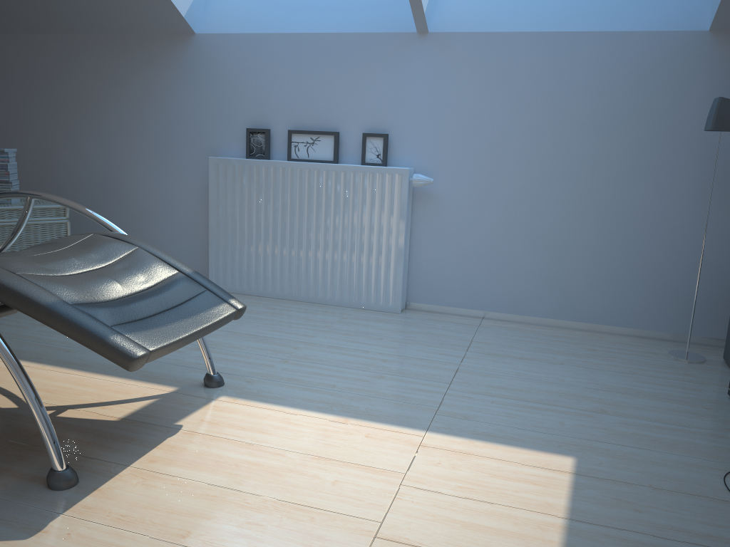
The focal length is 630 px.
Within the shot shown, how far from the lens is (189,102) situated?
379 cm

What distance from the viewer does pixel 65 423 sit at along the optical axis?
6.55 ft

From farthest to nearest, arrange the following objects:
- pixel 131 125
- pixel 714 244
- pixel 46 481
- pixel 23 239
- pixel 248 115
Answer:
1. pixel 131 125
2. pixel 248 115
3. pixel 23 239
4. pixel 714 244
5. pixel 46 481

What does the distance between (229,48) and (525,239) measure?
201 cm

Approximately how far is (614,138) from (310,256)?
1.72 meters

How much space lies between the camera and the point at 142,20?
3671 millimetres

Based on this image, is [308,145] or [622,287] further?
[308,145]

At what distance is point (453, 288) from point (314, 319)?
80 centimetres

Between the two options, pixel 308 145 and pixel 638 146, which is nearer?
pixel 638 146

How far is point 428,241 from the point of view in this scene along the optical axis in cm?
351

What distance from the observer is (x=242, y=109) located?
12.1ft

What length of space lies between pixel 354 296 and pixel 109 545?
2265 mm

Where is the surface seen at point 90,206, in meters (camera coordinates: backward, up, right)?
(-4.14, 0.44, -1.80)

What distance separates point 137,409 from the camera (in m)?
2.12

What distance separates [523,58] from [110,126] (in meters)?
2.54

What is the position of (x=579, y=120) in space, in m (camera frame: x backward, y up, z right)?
(-3.17, 0.77, 1.08)

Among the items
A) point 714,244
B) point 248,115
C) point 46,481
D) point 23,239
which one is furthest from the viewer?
point 248,115

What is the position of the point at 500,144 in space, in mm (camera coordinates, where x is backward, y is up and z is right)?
(-3305, 676, 706)

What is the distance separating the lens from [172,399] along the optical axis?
2.22 m

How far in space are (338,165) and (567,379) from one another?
1.65m

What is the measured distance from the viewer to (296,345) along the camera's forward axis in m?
2.87

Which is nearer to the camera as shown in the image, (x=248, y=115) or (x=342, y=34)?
(x=342, y=34)

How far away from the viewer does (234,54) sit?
3.65 metres
